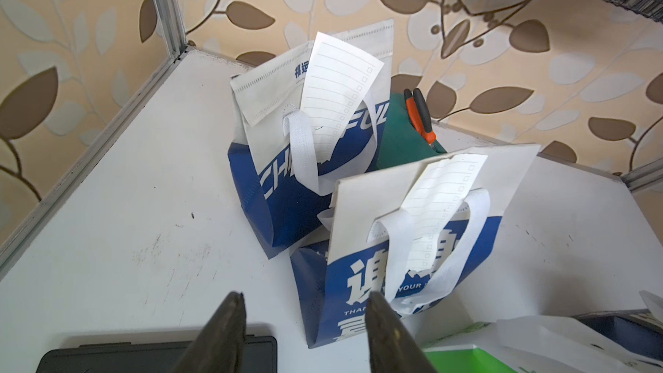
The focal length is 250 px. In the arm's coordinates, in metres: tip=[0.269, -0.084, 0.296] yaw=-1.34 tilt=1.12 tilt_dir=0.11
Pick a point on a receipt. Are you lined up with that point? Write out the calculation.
Receipt: at (343, 70)
Where the gripper would land if lowered vertically: (257, 344)
Gap right in the image ~ 0.045 m
Gap up in the image ~ 0.191 m
Image right, in the arm's axes = (cos(yaw), sin(yaw)) = (cos(-1.34), sin(-1.34)) = (0.229, -0.973)
Image up, in the arm's axes = (-sin(yaw), cos(yaw)) = (0.973, 0.229)
Move = gap right * image right + gap up * image up = 0.045 * (0.229, -0.973) + 0.191 * (0.973, 0.229) = (0.196, 0.000) m
Goal = tip + move = (0.269, -0.084) + (0.196, 0.000) = (0.465, -0.084) m
Distance to move = sqrt(0.196**2 + 0.000**2) = 0.196 m
Lined up (within 0.02 m)? 0.196 >= 0.02, so no
